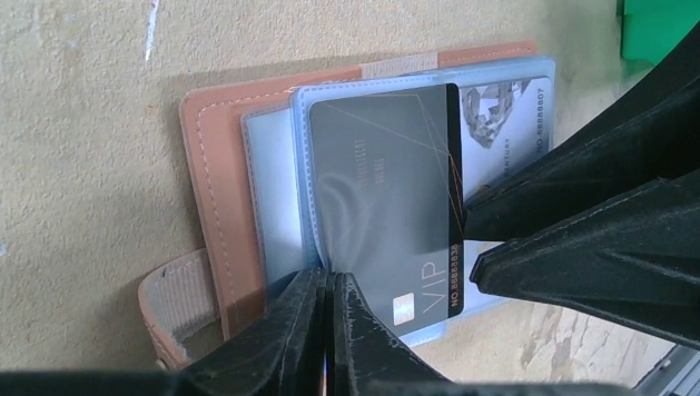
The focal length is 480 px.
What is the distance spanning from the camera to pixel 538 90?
18.1 cm

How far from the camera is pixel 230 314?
0.430 feet

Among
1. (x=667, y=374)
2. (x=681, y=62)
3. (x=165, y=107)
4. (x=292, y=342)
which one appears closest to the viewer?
(x=292, y=342)

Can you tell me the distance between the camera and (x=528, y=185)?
0.530 ft

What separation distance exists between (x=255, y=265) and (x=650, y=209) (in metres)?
0.11

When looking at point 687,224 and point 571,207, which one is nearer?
point 687,224

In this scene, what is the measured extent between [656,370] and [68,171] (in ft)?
1.72

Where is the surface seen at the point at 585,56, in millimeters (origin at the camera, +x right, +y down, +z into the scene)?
(127, -76, 256)

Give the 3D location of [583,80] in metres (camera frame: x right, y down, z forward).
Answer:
(0.127, -0.064, 0.258)

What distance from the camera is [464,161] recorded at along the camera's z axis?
16.8 cm

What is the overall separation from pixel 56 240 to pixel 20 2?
5.0 cm

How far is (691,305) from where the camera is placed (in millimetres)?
150

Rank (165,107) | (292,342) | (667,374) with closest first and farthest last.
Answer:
(292,342)
(165,107)
(667,374)

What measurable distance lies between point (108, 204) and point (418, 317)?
109mm

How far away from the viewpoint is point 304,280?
12.8 cm

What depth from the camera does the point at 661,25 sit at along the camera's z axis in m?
0.26

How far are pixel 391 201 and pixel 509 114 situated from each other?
5.9 centimetres

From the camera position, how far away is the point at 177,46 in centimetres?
11.8

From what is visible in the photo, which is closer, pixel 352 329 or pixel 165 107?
pixel 352 329

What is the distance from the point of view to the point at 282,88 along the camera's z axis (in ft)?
0.43

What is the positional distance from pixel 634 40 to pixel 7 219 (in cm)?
30.8

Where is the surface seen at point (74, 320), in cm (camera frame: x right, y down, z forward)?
(-6.5, 2.9, 11.2)
